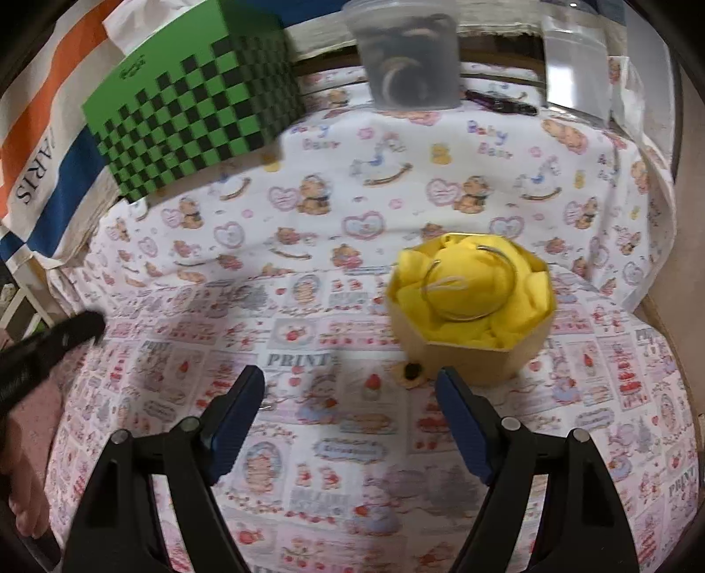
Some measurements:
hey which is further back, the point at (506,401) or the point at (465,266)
The point at (465,266)
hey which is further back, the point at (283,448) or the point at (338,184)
The point at (338,184)
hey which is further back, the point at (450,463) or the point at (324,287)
The point at (324,287)
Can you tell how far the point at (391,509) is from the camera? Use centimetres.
11.6 centimeters
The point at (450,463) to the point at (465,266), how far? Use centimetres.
14.4 centimeters
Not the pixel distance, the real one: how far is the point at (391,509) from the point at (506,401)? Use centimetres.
9.8 centimeters
